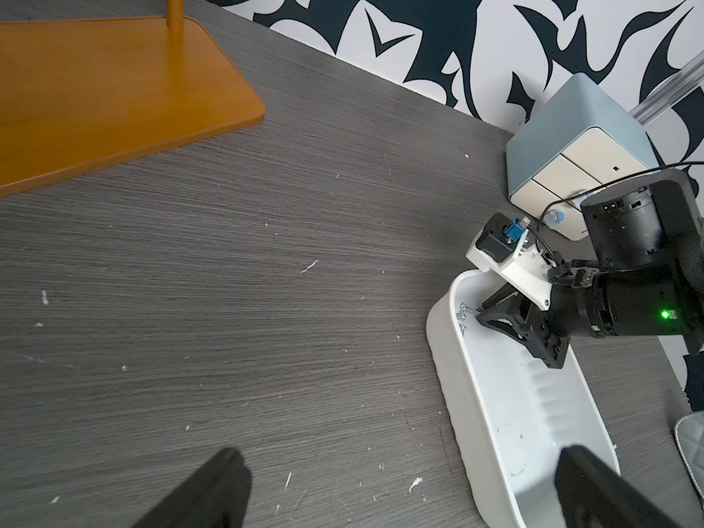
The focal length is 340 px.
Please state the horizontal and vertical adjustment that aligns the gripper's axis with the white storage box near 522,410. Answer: You'd move 151mm to the right and 219mm down.
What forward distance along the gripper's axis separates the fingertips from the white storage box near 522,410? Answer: Still 223mm.
